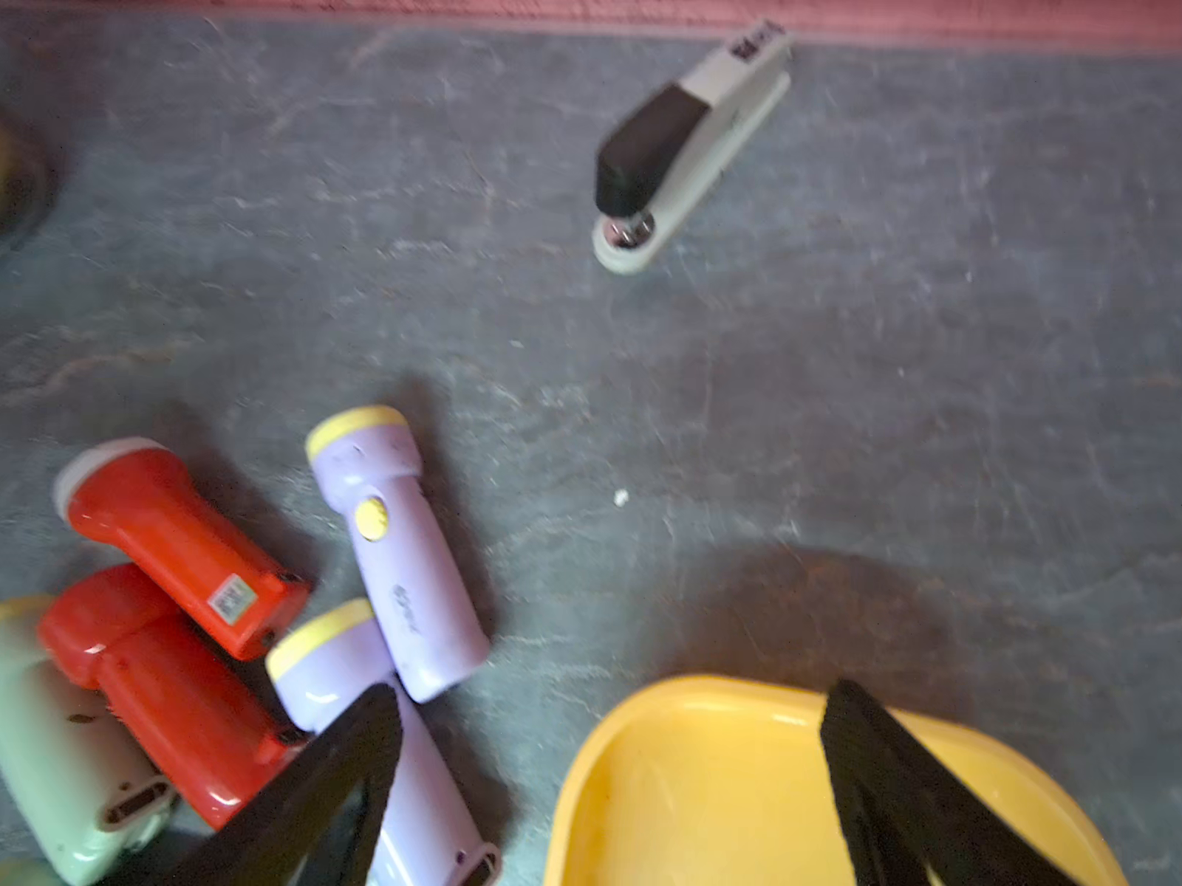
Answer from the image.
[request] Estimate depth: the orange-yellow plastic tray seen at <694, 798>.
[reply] 202 millimetres from the camera.
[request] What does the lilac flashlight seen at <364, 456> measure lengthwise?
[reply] Estimated 121 millimetres.
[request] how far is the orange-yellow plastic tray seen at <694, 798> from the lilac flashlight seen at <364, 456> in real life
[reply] About 194 millimetres, straight-line.
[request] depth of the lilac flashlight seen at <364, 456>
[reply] I'd say 222 millimetres.
